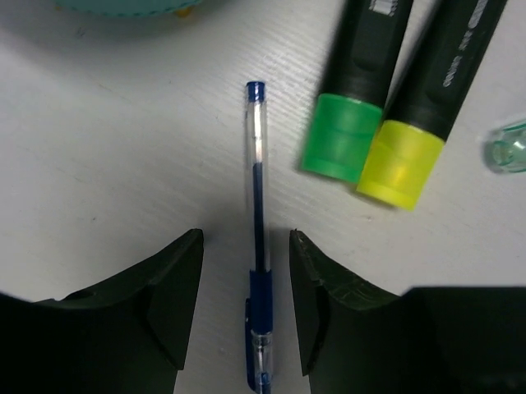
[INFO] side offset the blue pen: Right by 0.6 cm
